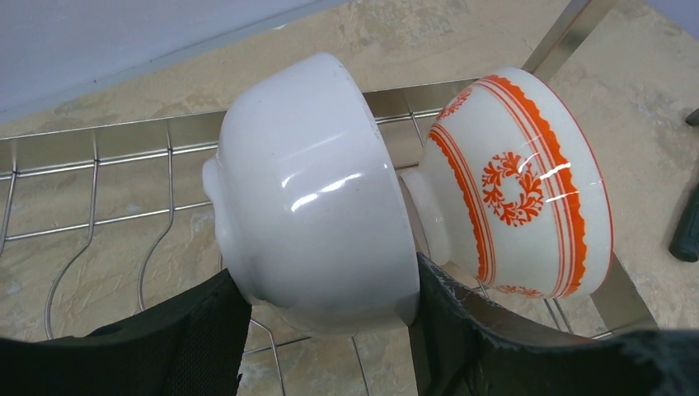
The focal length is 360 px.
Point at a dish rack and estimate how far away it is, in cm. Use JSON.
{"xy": [78, 153], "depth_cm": 18.6}
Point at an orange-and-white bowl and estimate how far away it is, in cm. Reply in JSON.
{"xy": [505, 186], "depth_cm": 12.9}
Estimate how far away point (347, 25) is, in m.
0.338
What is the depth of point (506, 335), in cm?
6.7
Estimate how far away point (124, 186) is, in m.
0.242
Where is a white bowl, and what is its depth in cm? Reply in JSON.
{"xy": [314, 235], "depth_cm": 9.3}
